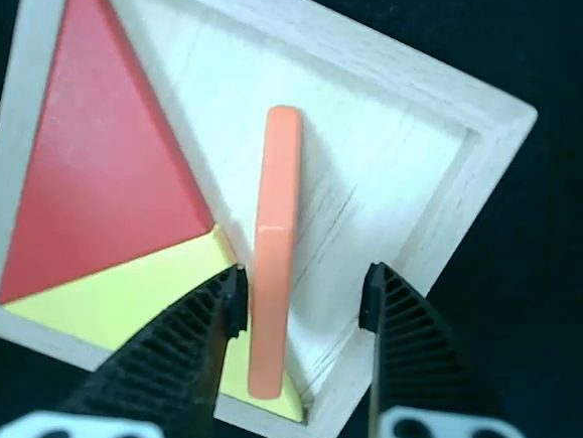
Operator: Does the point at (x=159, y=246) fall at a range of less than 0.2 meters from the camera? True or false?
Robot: true
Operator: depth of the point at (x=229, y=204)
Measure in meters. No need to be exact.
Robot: The point at (x=229, y=204) appears at a camera distance of 0.13 meters.
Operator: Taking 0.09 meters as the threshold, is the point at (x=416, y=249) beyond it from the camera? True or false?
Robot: true
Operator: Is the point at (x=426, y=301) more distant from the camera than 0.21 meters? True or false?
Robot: false
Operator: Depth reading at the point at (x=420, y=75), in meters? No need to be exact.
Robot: From where the picture was taken, the point at (x=420, y=75) is about 0.12 meters away.
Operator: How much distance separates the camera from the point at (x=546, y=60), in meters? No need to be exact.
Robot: The point at (x=546, y=60) is at a depth of 0.12 meters.
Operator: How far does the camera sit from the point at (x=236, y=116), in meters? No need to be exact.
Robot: From where the picture was taken, the point at (x=236, y=116) is about 0.12 meters away.
